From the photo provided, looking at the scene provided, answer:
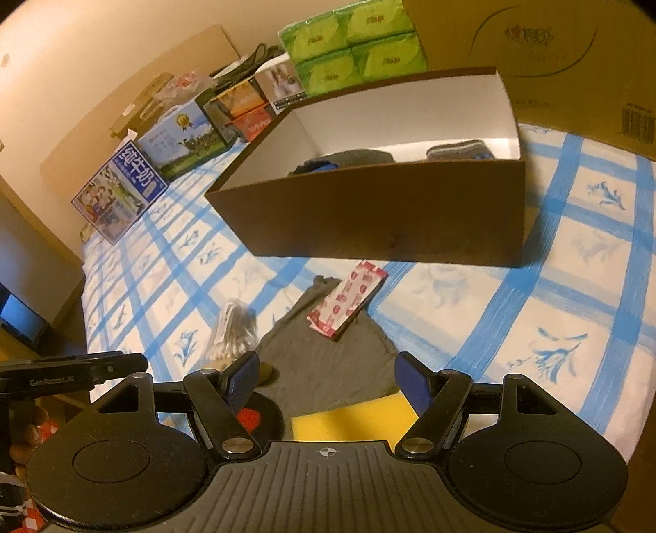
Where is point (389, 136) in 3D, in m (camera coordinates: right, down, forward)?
(0.101, -0.235, 0.448)

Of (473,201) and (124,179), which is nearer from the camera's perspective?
(473,201)

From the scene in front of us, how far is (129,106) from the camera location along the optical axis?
114.7cm

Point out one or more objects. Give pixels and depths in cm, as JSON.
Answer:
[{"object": "grey cloth", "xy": [328, 361], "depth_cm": 26.8}, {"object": "yellow sponge", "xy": [345, 424], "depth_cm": 19.4}, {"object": "glossy printed packet", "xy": [349, 301], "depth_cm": 28.8}]

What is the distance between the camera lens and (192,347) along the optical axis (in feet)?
1.216

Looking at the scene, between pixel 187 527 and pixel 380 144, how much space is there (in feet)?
1.716

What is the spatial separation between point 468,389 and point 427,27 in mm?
523

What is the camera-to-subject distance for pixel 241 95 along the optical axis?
0.689 meters

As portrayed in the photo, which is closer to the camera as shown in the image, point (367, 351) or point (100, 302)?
point (367, 351)

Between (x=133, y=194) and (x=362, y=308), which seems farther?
(x=133, y=194)

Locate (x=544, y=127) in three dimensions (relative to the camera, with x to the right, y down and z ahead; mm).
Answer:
(338, -240, 342)

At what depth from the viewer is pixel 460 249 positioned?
0.863 ft

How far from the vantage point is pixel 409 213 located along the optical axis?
25.2 centimetres

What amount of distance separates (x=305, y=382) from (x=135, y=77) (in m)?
1.848

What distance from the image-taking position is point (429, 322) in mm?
259

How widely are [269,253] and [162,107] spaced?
1.227 m

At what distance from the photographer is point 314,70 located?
1.688 feet

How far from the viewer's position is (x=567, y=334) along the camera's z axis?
191 millimetres
